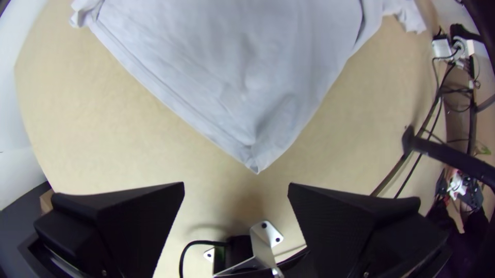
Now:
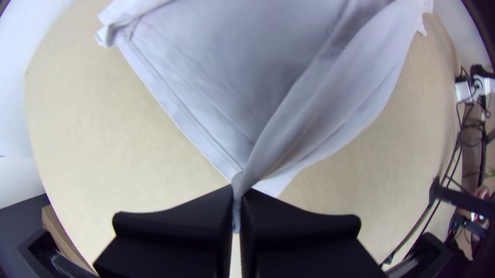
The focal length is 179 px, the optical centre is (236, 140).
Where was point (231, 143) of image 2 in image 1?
[170, 82]
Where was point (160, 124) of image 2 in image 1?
[119, 77]
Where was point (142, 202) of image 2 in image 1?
[109, 144]
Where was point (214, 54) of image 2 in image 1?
[157, 17]
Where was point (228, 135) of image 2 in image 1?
[167, 76]
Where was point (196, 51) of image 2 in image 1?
[144, 17]
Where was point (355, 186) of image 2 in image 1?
[296, 118]
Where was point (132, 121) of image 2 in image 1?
[99, 80]
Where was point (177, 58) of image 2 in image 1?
[130, 25]
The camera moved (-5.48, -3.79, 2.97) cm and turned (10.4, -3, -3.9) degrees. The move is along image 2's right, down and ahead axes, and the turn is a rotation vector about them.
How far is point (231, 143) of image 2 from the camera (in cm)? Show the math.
In image 1: (170, 82)
Lens distortion: too large to triangulate
Depth: about 16.4 cm
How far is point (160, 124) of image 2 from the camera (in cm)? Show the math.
In image 1: (119, 77)
Lens distortion: too large to triangulate
Depth: about 16.3 cm
